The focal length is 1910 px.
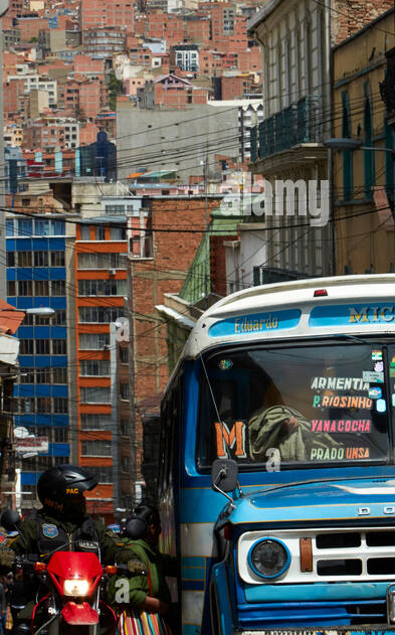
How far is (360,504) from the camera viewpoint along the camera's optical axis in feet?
31.2

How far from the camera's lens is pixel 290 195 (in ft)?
173

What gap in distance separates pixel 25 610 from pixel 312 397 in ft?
6.41

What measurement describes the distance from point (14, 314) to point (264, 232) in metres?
8.58

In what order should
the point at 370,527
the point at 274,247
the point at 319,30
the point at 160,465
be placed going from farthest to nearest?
the point at 274,247 > the point at 319,30 > the point at 160,465 > the point at 370,527

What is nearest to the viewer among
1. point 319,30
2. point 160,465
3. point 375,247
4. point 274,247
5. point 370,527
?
point 370,527

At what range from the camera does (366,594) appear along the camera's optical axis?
31.0ft

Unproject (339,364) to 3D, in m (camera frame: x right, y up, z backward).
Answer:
(0.79, -0.26, -10.67)

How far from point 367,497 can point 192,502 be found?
167 cm

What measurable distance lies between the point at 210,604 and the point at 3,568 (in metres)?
1.16

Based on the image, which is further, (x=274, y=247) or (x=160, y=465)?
(x=274, y=247)

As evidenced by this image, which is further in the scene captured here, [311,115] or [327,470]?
[311,115]

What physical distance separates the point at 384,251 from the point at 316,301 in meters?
29.8

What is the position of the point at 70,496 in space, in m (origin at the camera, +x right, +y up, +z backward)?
(-0.65, -0.92, -9.96)

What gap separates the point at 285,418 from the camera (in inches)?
421

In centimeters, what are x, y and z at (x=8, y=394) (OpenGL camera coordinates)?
(-602, -246, -6155)

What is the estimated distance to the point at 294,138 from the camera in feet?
165

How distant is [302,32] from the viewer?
52.6 meters

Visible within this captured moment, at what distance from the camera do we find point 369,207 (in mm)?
41791

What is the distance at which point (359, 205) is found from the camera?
42.9m

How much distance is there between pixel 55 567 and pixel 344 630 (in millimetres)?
1471

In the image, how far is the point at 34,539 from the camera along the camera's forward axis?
33.0ft
